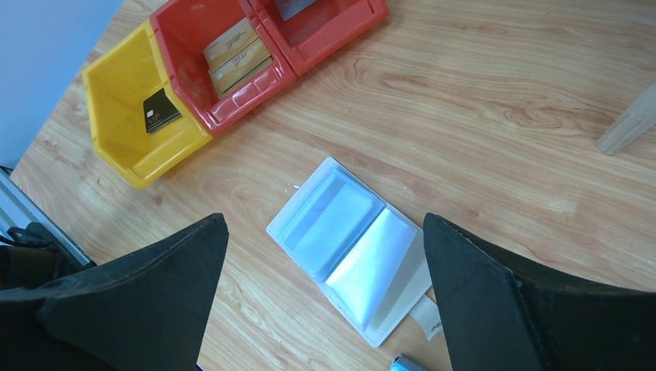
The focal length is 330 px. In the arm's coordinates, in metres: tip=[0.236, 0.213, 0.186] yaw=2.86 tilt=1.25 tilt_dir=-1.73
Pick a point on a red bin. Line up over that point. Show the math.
Red bin: pixel (304, 46)
Where the gripper would land: (383, 263)
Offset right in the image ~ -0.065 m
Offset up in the image ~ 0.232 m
Image right, in the arm's axes = (cos(yaw), sin(yaw)) = (cos(2.86), sin(2.86)) = (-0.961, 0.278)
Image up, in the arm's axes = (-sin(yaw), cos(yaw)) = (-0.278, -0.961)
Move = offset right * image right + offset up * image up = -0.065 * (-0.961, 0.278) + 0.232 * (-0.278, -0.961) = (-0.002, -0.241) m
New position = tip + move = (0.236, 0.213) + (-0.002, -0.241) = (0.234, -0.028) m
Distance to move = sqrt((-0.002)**2 + (-0.241)**2) = 0.241 m
Lined up to begin with (within 0.02 m)? 0.241 >= 0.02, so no
